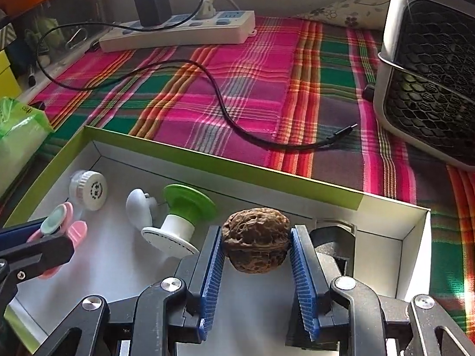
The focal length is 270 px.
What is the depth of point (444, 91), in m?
0.138
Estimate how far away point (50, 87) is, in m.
0.320
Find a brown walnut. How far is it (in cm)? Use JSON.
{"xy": [255, 240], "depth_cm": 10.5}
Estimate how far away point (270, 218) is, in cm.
10.9
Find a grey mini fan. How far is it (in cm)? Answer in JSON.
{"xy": [458, 70], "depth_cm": 12.4}
